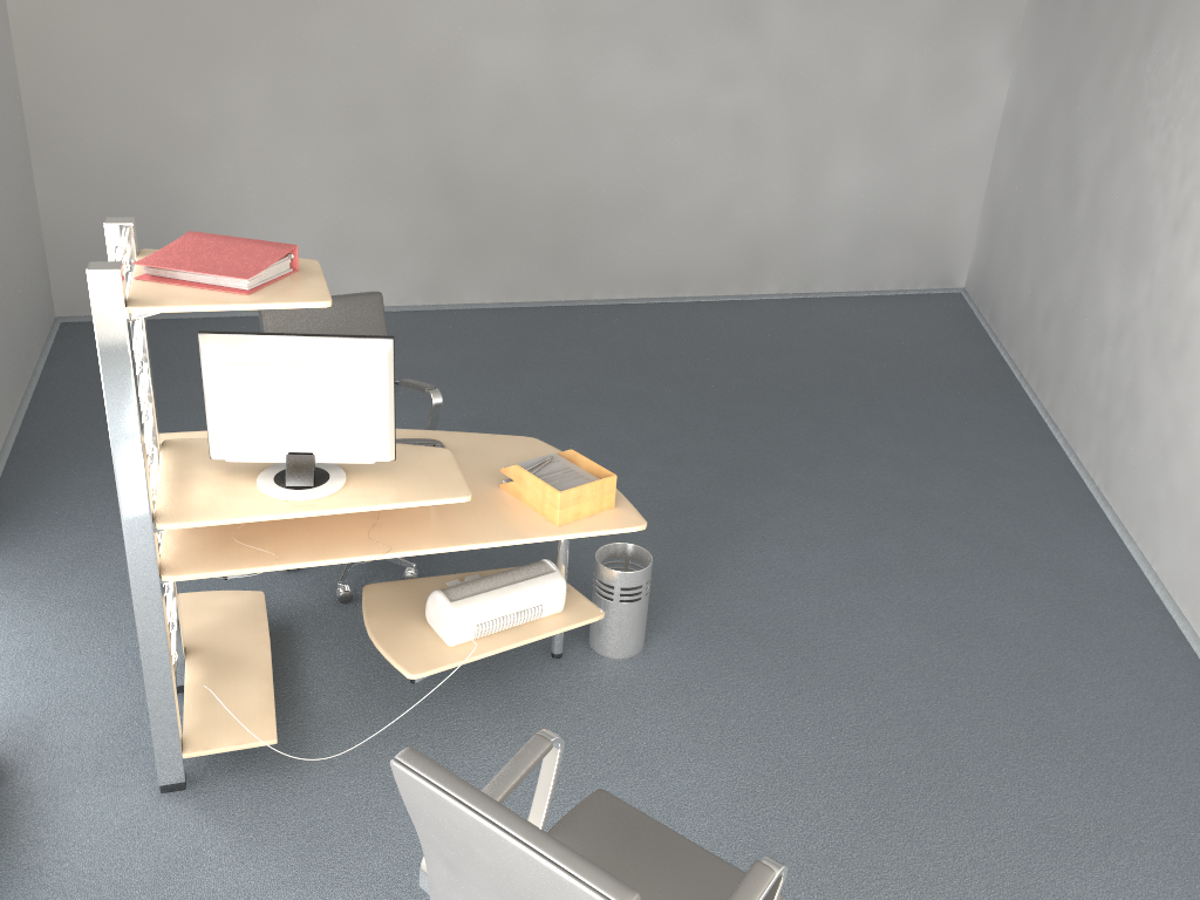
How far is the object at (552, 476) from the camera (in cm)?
328.6
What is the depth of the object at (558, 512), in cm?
331.0
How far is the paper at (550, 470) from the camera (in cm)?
329.4
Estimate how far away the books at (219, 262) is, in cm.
272.0
